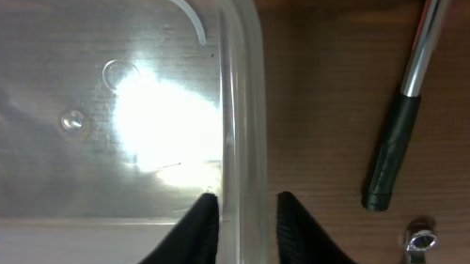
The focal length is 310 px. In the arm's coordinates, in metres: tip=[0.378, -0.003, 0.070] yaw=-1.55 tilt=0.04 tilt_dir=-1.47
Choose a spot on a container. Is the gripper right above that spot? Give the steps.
Container: at (106, 123)
Spot straight below the gripper: (237, 107)
Offset right in the image ≈ -0.075 m
Offset up in the image ≈ -0.011 m
Image right, in the arm's axes = (cos(yaw), sin(yaw)) = (cos(-1.55), sin(-1.55)) = (0.021, -1.000)
Image up, in the arm's axes = (-sin(yaw), cos(yaw)) = (1.000, 0.021)
Move = offset right × image right + offset up × image up = -0.075 × (0.021, -1.000) + (-0.011) × (1.000, 0.021) = (-0.013, 0.075) m
Goal = tip + move = (0.378, -0.003) + (-0.013, 0.075) = (0.365, 0.072) m
Length of the move = √((-0.013)² + 0.075²) = 0.076 m
Lined up (within 0.02 m)? 0.076 ≥ 0.02, so no
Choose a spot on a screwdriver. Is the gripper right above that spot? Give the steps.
Screwdriver: at (399, 125)
Spot straight below the gripper: (237, 107)
Offset right in the image ≈ 0.087 m
Offset up in the image ≈ -0.007 m
Image right, in the arm's axes = (cos(yaw), sin(yaw)) = (cos(-1.55), sin(-1.55)) = (0.021, -1.000)
Image up, in the arm's axes = (-sin(yaw), cos(yaw)) = (1.000, 0.021)
Move = offset right × image right + offset up × image up = 0.087 × (0.021, -1.000) + (-0.007) × (1.000, 0.021) = (-0.005, -0.087) m
Goal = tip + move = (0.378, -0.003) + (-0.005, -0.087) = (0.373, -0.090) m
Length of the move = √((-0.005)² + (-0.087)²) = 0.087 m
Lined up (within 0.02 m)? 0.087 ≥ 0.02, so no
